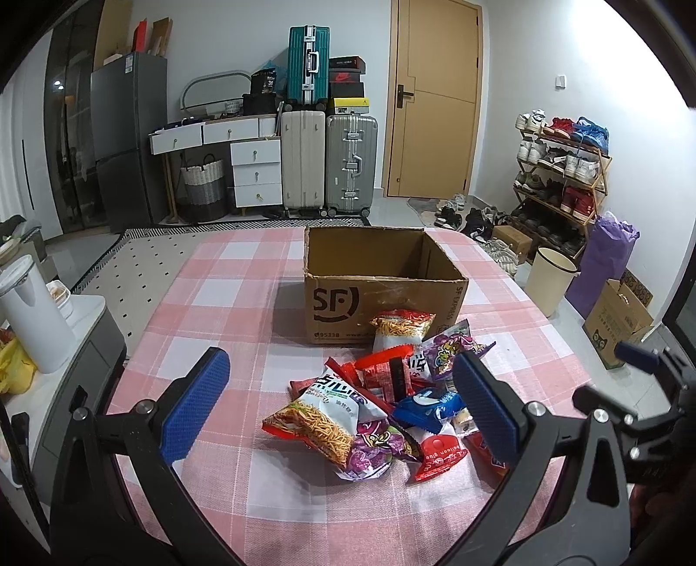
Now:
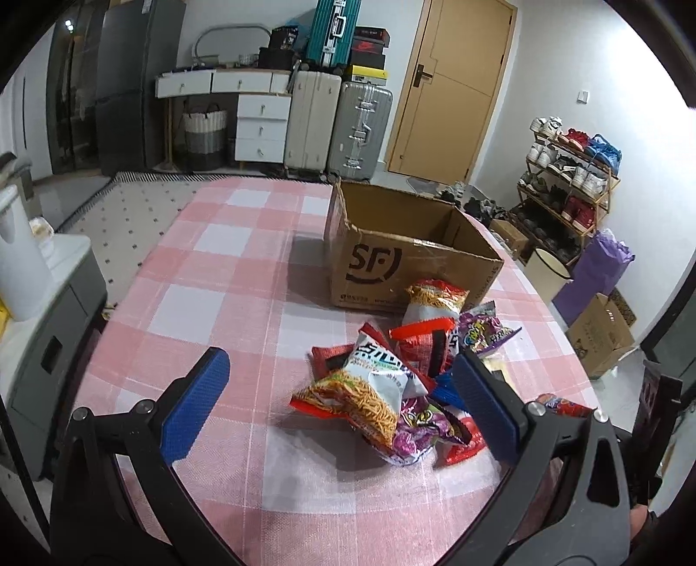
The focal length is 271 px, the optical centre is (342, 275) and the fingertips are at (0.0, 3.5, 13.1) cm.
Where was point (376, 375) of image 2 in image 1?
[326, 402]
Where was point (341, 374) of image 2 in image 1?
[296, 403]
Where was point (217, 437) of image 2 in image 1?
[210, 457]
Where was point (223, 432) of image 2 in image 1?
[214, 454]
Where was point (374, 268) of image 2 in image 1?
[336, 307]
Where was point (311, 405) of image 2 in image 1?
[279, 429]
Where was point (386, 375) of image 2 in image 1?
[335, 402]
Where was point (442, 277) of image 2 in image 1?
[405, 306]
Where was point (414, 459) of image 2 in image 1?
[367, 475]
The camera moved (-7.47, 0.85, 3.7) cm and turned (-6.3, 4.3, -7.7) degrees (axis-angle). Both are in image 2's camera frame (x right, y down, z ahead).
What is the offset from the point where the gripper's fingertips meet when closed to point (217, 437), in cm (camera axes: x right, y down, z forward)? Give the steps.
In image 1: (210, 457)
Lens distortion: too large to triangulate
Depth by eye ≈ 20.3 cm
Right of the camera ≈ -11.8 cm
Down from the camera ≈ 15.3 cm
From the fingertips = (right, down, depth) - fingertips = (-11.8, 15.3, 20.3) - (0.0, 3.5, 13.1) = (-11.8, 11.8, 7.2) cm
Would the fingertips close on that exact spot? no
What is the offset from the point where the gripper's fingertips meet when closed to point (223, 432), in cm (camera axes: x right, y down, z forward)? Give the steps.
In image 1: (214, 454)
Lens distortion: too large to triangulate
Depth by eye ≈ 20.9 cm
Right of the camera ≈ -11.4 cm
Down from the camera ≈ 15.0 cm
From the fingertips = (right, down, depth) - fingertips = (-11.4, 15.0, 20.9) - (0.0, 3.5, 13.1) = (-11.4, 11.5, 7.8) cm
Would the fingertips close on that exact spot? no
